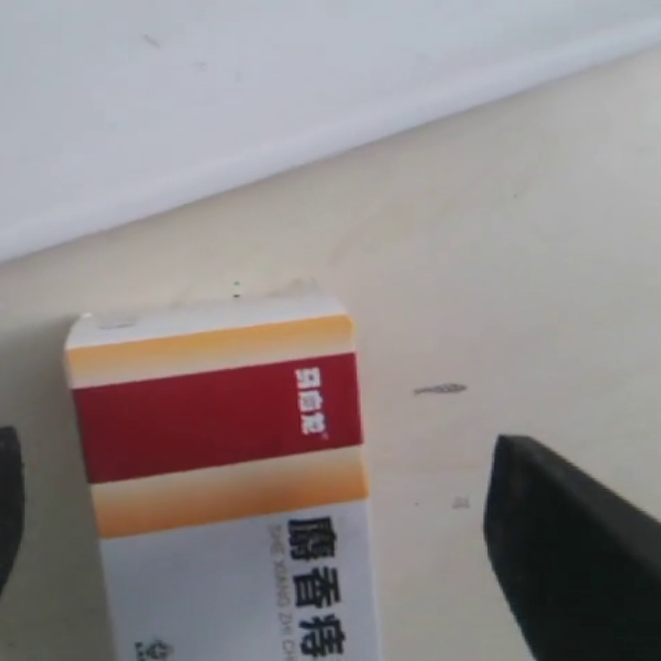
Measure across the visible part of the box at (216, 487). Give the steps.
Real size ~ 5.6 cm
Opposite edges: (92, 499), (365, 474)
Size in the image = sqrt((365 - 92)**2 + (499 - 474)**2) = 274 px
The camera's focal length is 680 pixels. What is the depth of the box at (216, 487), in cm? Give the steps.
Depth = focal length * real size / size in the image = 680 * 5.6 / 274 = 13.9 cm
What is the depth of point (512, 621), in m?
0.188
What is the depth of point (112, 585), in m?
0.141
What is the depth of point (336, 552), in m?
0.145
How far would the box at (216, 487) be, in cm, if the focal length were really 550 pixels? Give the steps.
Depth = focal length * real size / size in the image = 550 * 5.6 / 274 = 11.2 cm
